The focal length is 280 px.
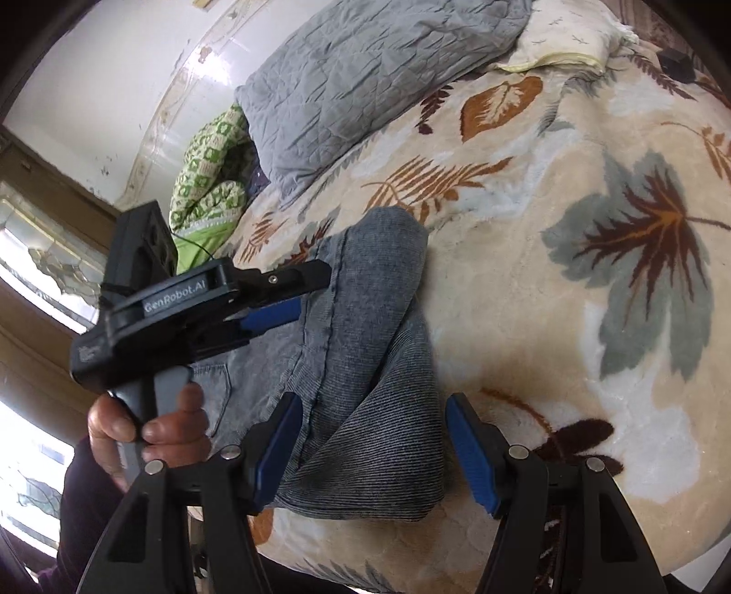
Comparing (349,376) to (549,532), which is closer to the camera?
(549,532)

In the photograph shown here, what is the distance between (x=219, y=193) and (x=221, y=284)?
2.173 ft

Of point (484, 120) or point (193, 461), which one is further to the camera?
point (484, 120)

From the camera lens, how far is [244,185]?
0.653 meters

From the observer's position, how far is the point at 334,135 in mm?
398

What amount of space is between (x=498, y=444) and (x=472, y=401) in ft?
0.170

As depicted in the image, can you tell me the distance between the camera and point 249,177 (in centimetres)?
66.2

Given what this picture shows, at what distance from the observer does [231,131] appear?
0.520m

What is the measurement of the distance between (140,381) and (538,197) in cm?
27.2

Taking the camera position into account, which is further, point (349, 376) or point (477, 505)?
point (349, 376)

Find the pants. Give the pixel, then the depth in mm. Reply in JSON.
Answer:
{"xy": [365, 320], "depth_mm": 163}

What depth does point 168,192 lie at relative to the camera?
0.909 meters

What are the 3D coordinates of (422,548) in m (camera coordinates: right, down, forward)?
(0.027, 0.118, 0.111)

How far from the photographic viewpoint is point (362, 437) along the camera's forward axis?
0.418ft

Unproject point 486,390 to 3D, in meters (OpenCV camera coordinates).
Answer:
(0.057, 0.033, 0.127)

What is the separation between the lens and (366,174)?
33.9 centimetres

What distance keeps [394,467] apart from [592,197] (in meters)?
0.177

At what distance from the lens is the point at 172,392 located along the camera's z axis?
0.438 feet
